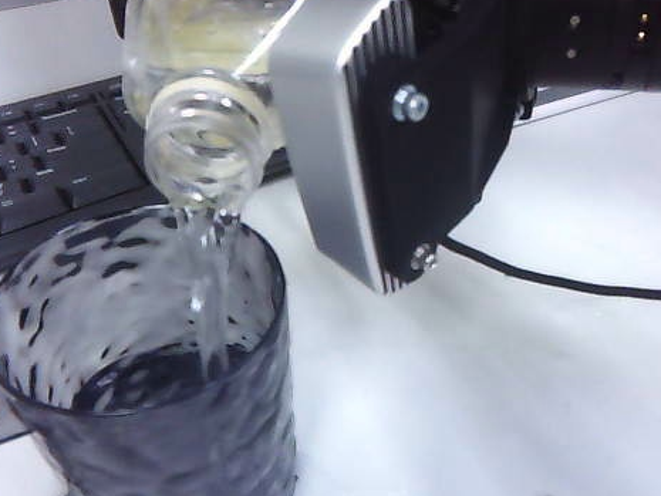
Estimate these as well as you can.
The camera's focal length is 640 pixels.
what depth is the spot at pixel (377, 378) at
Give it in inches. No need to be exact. Its depth is about 10 inches.
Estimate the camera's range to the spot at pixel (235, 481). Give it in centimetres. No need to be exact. 18 centimetres or so.
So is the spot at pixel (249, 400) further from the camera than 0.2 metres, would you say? No.
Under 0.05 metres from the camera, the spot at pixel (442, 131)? No.
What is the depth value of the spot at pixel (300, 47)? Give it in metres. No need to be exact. 0.12 metres.
